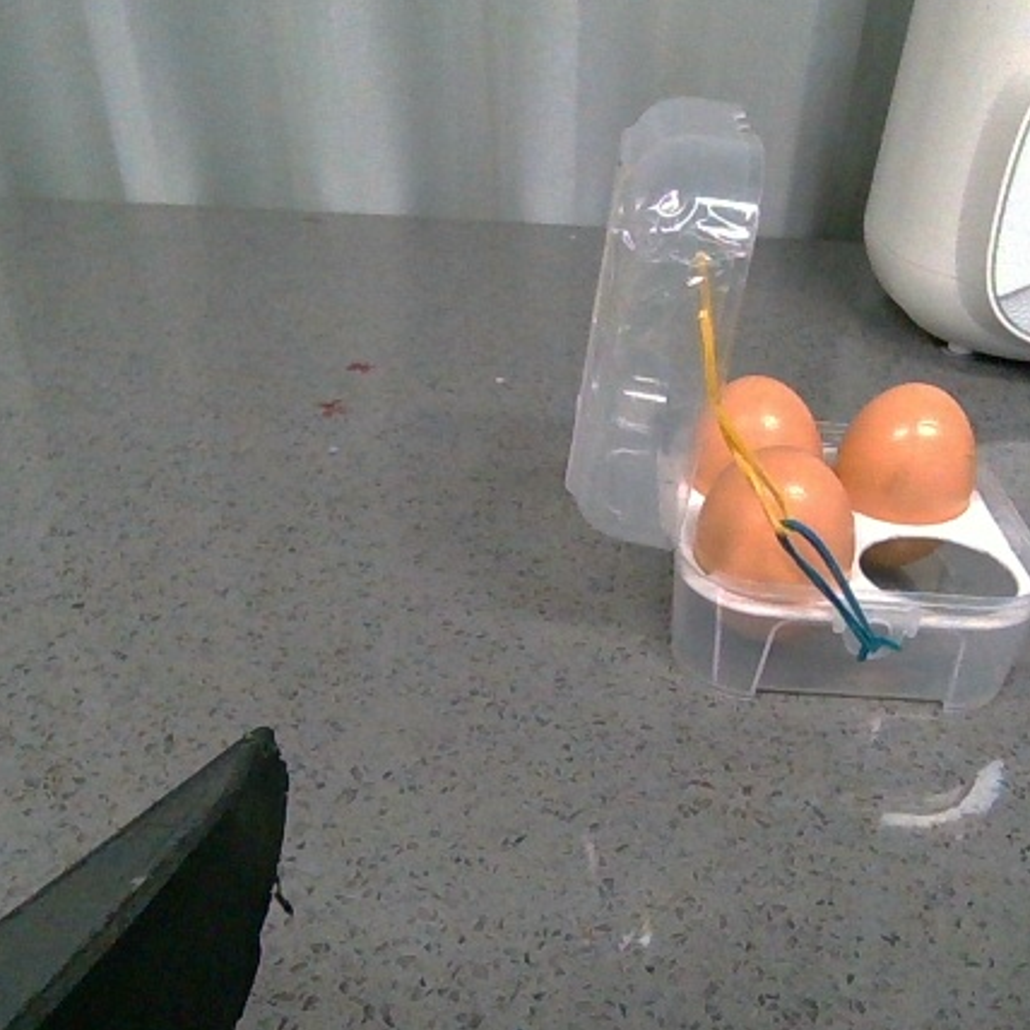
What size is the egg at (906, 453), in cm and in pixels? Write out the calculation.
True size: about 4.3 cm
Edges: (906, 383), (906, 523)
Apparent size = 523 - 383 = 140 px
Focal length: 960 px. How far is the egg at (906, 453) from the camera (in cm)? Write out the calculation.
Distance = focal length * true size / apparent size = 960 * 4.3 / 140 = 29.5 cm
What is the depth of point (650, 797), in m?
0.229
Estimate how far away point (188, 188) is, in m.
0.689
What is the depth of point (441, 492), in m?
0.349
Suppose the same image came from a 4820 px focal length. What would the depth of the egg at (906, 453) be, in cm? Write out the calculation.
Distance = focal length * true size / apparent size = 4820 * 4.3 / 140 = 148.0 cm
